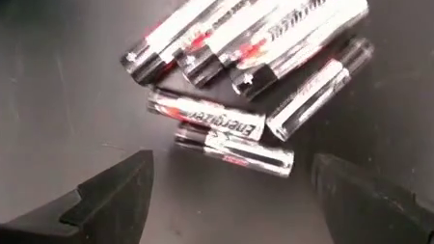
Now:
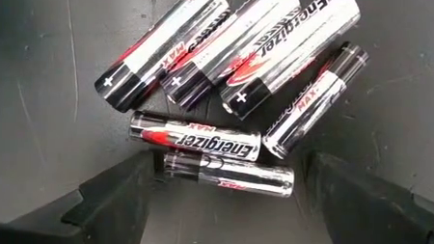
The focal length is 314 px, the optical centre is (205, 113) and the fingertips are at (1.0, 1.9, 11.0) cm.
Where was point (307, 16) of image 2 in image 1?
[316, 8]
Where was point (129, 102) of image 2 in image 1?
[150, 77]
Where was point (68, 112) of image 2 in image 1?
[98, 82]
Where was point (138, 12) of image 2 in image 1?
out of view
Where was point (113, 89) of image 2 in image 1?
[136, 64]
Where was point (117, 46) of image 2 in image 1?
[144, 28]
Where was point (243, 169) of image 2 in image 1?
[246, 148]
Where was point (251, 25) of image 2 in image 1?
[263, 14]
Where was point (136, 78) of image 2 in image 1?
[157, 56]
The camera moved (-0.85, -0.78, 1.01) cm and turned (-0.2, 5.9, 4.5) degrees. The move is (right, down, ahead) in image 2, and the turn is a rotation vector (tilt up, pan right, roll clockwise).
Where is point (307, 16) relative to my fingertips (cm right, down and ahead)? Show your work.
Same point in image 1: (316, 8)
Lens distortion: small
Corrected for the turn = (316, 8) rotated by (0.2, -5.9, -4.5) degrees = (273, 3)
Disparity in x = 273 - 307 = -34 px
Pixels from centre = 273 - 205 = 68 px
Depth = (focal length · move right - pixels from centre · move ahead) / disparity = (314 · (-0.85) - 68 · 1.01) / (-34) = (-266.9 - 68.68) / (-34) = -335.58 / (-34) = 9.9 cm
Right of the camera = (x - centre x) · depth / focal length = (307 - 205) · 9.9 / 314 = 3.2 cm
Down from the camera = (y - centre y) · depth / focal length = (16 - 113) · 9.9 / 314 = -3.1 cm
From the fingertips = (right, down, depth) - fingertips = (3.2, -3.1, 9.9) - (1.0, 1.9, 11.0) = (2.2, -5.0, -1.1) cm
Would the fingertips close on that exact spot? no
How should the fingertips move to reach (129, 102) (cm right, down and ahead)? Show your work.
Same point in image 1: (150, 77)
Lens distortion: small
Corrected for the turn = (150, 77) rotated by (0.2, -5.9, -4.5) degrees = (113, 81)
Disparity in y = 81 - 102 = -21 px
Pixels from centre = 81 - 113 = -32 px
Depth = (focal length · move down - pixels from centre · move ahead) / disparity = (314 · (-0.78) - (-32) · 1.01) / (-21) = (-244.92 - (-32.32)) / (-21) = -212.6 / (-21) = 10.1 cm
Right of the camera = (x - centre x) · depth / focal length = (129 - 205) · 10.1 / 314 = -2.4 cm
Down from the camera = (y - centre y) · depth / focal length = (102 - 113) · 10.1 / 314 = -0.4 cm
From the fingertips = (right, down, depth) - fingertips = (-2.4, -0.4, 10.1) - (1.0, 1.9, 11.0) = (-3.4, -2.3, -0.9) cm
Would the fingertips close on that exact spot? no
